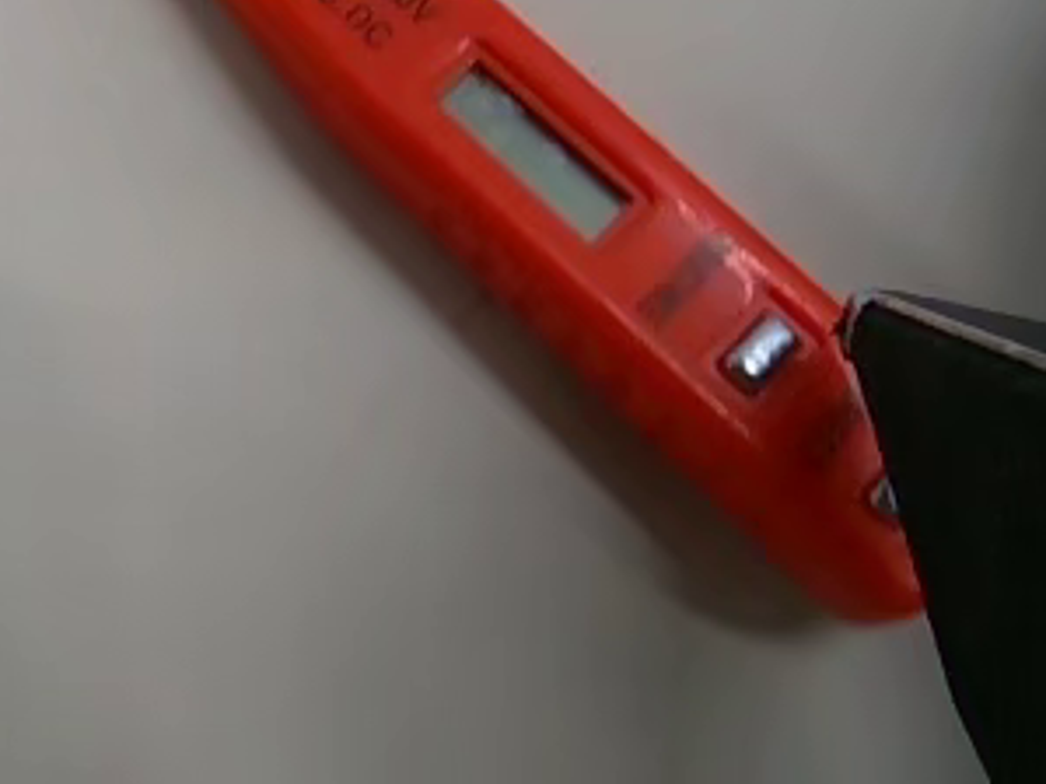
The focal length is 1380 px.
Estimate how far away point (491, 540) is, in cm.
10.8
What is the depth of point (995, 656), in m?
0.079
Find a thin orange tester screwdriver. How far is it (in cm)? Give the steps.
Position in the image: (585, 229)
Edge pixels: (362, 162), (505, 12)
Apparent size = sqrt((505 - 362)^2 + (162 - 12)^2) = 207 px
Real size: about 1.8 cm
Depth = focal length * real size / apparent size = 1380 * 1.8 / 207 = 12.0 cm
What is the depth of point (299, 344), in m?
0.114
